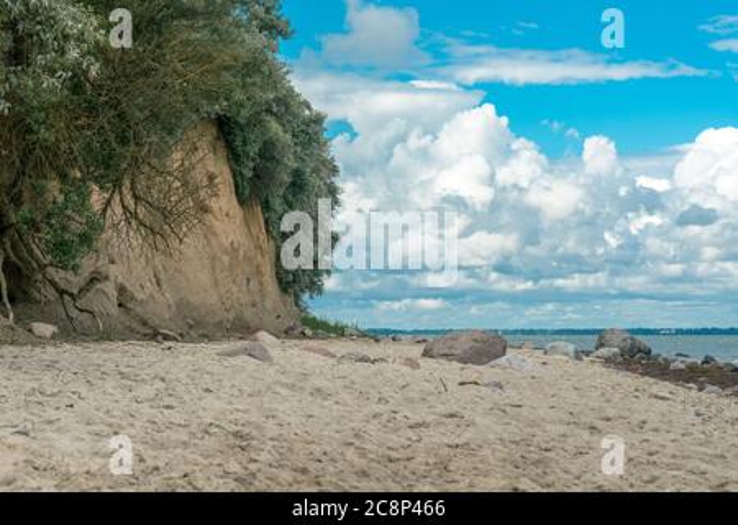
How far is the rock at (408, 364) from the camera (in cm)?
1578.5
